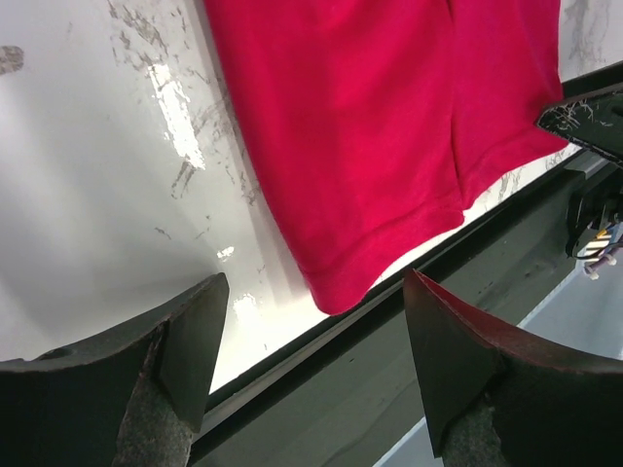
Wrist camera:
Question: what's the real distance the spot at column 522, row 182 to the spot at column 504, row 347
In centimetres, please. Reply in plain English.
Answer: Just about 24.0cm.

Question: Camera-to-spot at column 179, row 227 range, in centimetres? Reply in plain English.
Answer: 13.5cm, roughly.

Question: Is it the spot at column 432, row 431 or the spot at column 568, row 253 that's farther from the camera? Reply in plain English.
Answer: I'd go with the spot at column 568, row 253.

Question: Which one is farther, camera-wise: the spot at column 134, row 302 or the spot at column 525, row 309? Reply in plain English.
Answer: I think the spot at column 525, row 309.

Question: Determine the distance from the spot at column 525, row 309 to the spot at column 179, row 227. In centimetres, please. Reply in plain English.
Answer: Straight line: 33.6cm.

